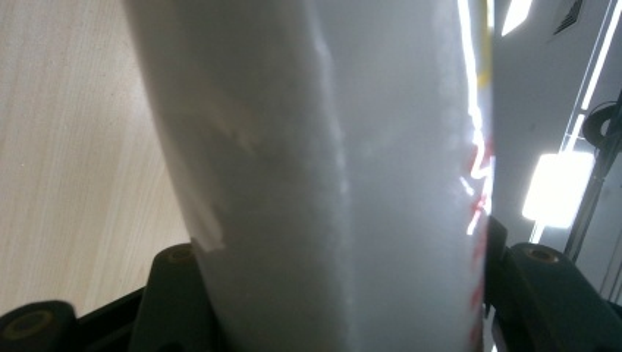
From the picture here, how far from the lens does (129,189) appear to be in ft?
0.80

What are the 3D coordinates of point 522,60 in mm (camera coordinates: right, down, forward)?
(1313, -710, 1954)

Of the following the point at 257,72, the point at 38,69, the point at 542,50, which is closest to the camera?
the point at 257,72

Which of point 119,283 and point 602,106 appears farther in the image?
point 602,106

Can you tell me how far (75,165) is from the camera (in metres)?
0.19

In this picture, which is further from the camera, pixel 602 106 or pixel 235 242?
pixel 602 106

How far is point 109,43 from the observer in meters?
0.19

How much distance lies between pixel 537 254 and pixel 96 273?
26.8 cm

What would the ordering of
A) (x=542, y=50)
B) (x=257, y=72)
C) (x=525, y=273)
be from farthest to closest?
(x=542, y=50)
(x=525, y=273)
(x=257, y=72)

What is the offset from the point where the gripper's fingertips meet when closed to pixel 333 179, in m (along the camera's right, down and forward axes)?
(-0.005, -0.006, -0.063)

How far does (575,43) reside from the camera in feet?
5.71

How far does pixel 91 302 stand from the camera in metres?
0.24

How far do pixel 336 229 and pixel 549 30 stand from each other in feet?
7.97

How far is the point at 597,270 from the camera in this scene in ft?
5.57

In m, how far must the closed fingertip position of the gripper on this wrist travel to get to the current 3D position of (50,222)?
0.17

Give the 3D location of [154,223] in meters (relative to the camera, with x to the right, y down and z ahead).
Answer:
(-0.146, 0.045, 0.299)

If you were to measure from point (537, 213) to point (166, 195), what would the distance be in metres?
2.14

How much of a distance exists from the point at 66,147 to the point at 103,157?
0.102 feet

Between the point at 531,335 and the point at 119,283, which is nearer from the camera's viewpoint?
the point at 531,335

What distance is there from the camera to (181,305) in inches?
2.41

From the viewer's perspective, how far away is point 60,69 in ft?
0.53

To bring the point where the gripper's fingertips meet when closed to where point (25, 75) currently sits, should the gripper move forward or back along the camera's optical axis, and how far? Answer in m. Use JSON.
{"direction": "forward", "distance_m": 0.032}

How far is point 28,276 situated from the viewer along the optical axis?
0.17 metres

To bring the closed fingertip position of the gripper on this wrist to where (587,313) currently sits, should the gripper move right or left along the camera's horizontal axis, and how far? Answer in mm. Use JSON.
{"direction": "right", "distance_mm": 42}

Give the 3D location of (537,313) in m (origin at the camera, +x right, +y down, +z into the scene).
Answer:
(0.042, 0.025, 0.058)

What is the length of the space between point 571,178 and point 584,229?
0.28 meters

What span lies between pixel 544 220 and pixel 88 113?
7.322 ft
